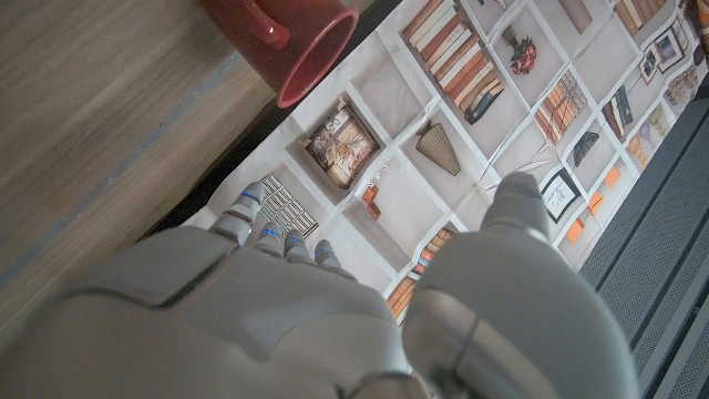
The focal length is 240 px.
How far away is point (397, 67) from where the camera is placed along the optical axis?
1.697 ft

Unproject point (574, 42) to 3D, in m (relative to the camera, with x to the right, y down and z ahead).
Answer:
(0.595, -0.399, 0.651)

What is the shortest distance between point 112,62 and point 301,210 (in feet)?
1.13

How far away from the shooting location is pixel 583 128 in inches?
26.59

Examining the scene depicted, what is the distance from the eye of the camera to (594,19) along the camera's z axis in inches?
25.86

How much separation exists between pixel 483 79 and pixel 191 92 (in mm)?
605

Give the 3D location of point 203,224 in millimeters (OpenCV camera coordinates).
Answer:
(-275, 33, 461)

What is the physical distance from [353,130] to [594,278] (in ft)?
4.82

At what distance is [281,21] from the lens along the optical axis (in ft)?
0.52

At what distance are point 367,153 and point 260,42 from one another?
375 millimetres

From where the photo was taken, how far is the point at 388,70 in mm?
514

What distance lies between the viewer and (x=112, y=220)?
0.31 metres

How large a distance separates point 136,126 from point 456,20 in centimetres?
62.6

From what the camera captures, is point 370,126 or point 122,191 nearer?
point 122,191

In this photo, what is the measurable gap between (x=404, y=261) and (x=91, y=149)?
511mm

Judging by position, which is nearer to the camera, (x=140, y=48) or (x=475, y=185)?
(x=140, y=48)

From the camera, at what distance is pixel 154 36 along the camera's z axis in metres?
0.17

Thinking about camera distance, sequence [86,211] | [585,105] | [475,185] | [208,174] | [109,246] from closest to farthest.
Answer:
1. [86,211]
2. [109,246]
3. [208,174]
4. [475,185]
5. [585,105]

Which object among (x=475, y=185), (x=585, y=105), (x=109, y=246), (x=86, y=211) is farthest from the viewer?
(x=585, y=105)

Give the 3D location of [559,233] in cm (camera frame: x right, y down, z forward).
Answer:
(57.3, 7.0, 66.9)

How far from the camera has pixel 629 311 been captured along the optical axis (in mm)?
1132

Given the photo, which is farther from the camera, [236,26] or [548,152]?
[548,152]

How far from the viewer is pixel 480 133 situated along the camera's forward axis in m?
0.59
